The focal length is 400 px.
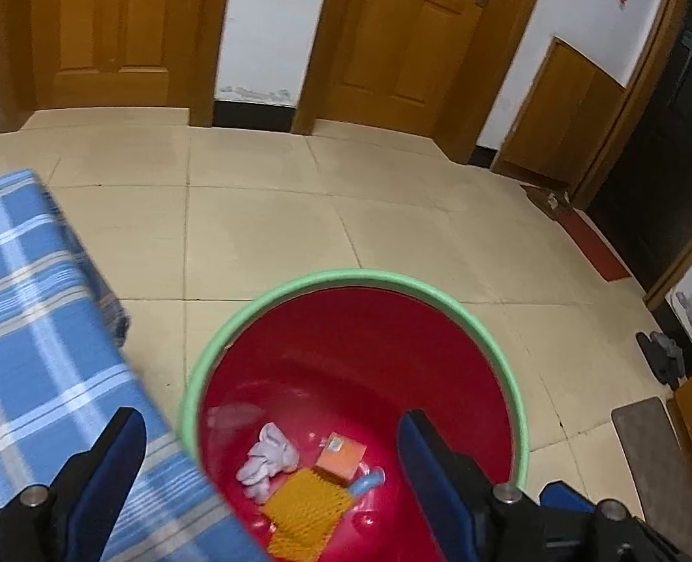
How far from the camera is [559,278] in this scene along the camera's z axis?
1582mm

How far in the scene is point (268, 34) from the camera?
4.420ft

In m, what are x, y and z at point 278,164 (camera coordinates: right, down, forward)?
(-0.246, -0.447, 1.476)

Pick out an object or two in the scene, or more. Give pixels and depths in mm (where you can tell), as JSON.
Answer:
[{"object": "yellow mesh wrapper", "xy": [304, 512]}, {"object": "tiled floor", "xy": [281, 216], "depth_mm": 1253}, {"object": "crumpled white tissue", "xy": [271, 460], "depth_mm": 401}, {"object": "orange box", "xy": [340, 457], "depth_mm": 408}]

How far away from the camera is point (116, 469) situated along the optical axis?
78mm

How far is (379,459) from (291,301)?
26.0 cm

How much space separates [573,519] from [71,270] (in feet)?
0.907

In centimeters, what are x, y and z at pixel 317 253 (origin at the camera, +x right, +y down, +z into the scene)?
(-8.3, -8.1, 117.4)

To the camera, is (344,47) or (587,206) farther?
(587,206)

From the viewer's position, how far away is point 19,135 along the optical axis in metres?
1.193

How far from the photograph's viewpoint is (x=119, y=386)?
17.4 centimetres

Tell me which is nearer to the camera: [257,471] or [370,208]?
[257,471]

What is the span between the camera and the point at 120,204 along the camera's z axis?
1.076 meters

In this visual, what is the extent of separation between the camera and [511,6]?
58.93 inches

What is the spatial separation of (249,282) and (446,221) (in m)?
0.882

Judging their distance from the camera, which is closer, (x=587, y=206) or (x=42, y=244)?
(x=42, y=244)

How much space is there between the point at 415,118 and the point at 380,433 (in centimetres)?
198.2

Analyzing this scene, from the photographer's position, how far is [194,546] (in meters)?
0.135
